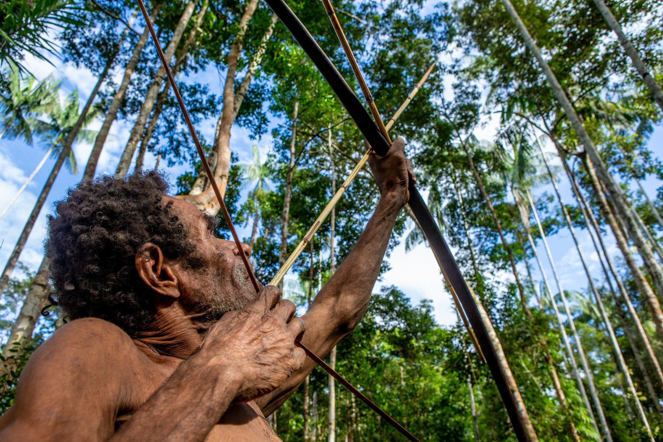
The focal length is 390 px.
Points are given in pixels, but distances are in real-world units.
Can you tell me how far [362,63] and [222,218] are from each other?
6557mm

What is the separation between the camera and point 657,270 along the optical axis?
6910mm

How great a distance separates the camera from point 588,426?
10430 mm

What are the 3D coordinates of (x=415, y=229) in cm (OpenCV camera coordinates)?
(395, 39, 1839)

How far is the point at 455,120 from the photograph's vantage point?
1330 centimetres

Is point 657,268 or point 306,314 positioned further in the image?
point 657,268

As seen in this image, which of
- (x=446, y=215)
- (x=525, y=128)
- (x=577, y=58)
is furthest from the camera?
(x=446, y=215)

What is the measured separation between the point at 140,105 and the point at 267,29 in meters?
5.55

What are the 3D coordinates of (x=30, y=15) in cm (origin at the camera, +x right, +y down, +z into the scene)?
(-353, -241, 457)

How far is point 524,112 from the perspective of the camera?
13.4 metres

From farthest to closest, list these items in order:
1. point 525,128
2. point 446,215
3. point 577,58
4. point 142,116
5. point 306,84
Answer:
point 446,215 → point 525,128 → point 577,58 → point 306,84 → point 142,116

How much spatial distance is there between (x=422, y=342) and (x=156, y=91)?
12646mm

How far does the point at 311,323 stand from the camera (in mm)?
1584

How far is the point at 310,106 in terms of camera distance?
9688 millimetres

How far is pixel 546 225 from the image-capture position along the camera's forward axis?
1992cm

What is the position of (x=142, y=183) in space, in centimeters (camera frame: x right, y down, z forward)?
(-67, -13, 139)

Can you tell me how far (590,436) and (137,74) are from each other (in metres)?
15.9

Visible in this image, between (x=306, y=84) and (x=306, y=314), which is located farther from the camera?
(x=306, y=84)

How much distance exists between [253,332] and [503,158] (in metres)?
15.2

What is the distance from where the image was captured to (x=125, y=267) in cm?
118

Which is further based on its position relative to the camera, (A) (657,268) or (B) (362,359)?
(B) (362,359)

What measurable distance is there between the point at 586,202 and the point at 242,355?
54.0 ft

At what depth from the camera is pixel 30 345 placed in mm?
5406
